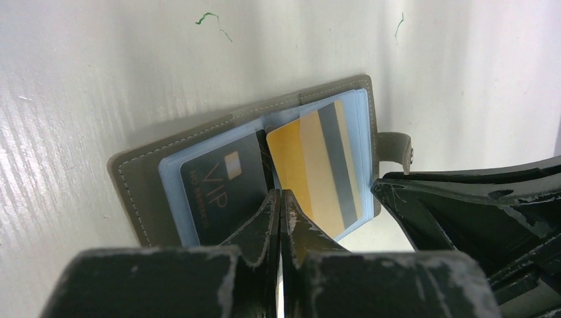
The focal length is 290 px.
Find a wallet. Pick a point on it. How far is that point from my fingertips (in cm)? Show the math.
Where the fingertips would meet: at (281, 195), depth: about 14.9 cm
Wallet: at (298, 142), depth: about 15.5 cm
Ahead = object depth - fingertip depth = 15.5 - 14.9 = 0.6 cm
Right of the fingertips: about 0.9 cm
Down from the fingertips: about -2.8 cm
Straight-line distance = sqrt(ahead^2 + right^2 + down^2) = sqrt(0.6^2 + 0.9^2 + (-2.8)^2) = 3.0 cm
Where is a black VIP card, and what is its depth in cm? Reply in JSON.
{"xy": [223, 175], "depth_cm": 13.2}
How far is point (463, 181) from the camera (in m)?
0.154
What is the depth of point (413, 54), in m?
0.208
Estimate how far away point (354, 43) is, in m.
0.176
